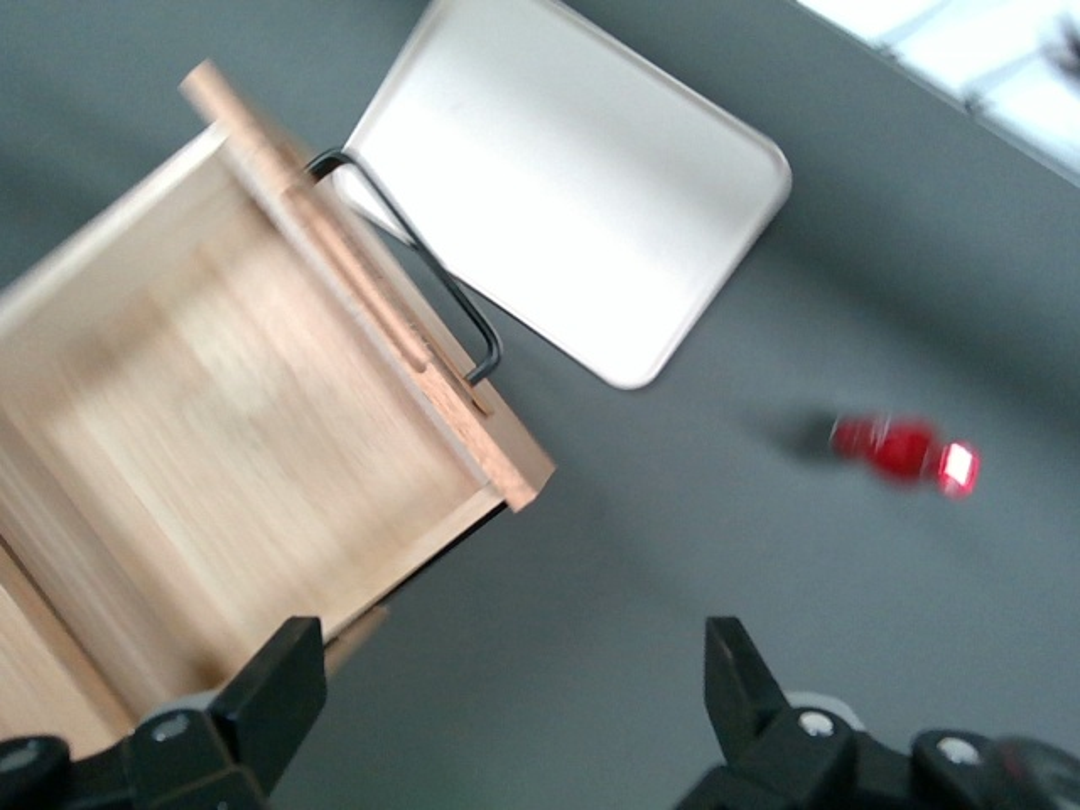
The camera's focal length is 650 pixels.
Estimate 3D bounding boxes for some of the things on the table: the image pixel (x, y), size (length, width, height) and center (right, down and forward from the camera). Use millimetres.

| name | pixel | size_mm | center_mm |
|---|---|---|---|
| red bottle | [900, 449] | [48, 44, 173] | [288, 35, 527] |

